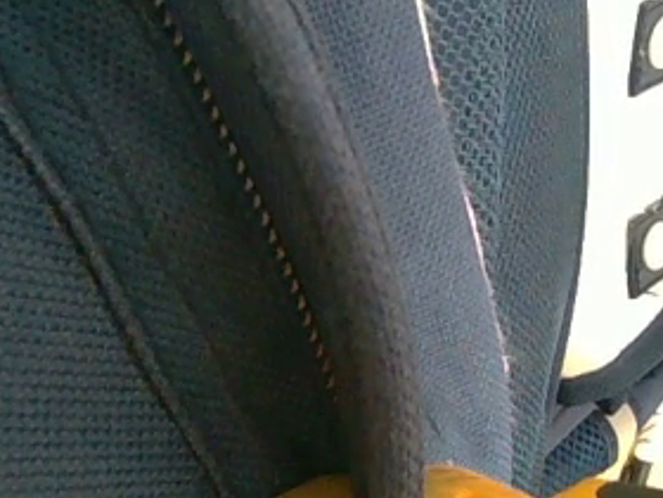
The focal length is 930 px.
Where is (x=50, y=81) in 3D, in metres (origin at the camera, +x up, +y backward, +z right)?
(0.013, -0.069, -0.021)

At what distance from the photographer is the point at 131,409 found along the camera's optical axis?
3.02 inches

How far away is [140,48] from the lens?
69mm

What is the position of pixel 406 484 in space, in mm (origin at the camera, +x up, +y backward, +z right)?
(-19, -76, 6)

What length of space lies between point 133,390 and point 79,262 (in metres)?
0.012

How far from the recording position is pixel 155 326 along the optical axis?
77 mm

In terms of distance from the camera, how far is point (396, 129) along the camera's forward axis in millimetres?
88

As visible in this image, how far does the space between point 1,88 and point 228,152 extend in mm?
17

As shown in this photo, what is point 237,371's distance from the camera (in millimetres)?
81

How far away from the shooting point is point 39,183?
7.1 centimetres

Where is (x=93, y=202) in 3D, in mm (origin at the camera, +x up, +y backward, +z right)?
(4, -73, -18)

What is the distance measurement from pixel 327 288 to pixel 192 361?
0.015 metres

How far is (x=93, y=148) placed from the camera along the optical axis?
0.072 metres

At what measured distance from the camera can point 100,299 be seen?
7.4 cm

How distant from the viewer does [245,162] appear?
0.072 metres

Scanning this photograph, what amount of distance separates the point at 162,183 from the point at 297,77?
15 millimetres

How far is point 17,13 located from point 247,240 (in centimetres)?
2.5
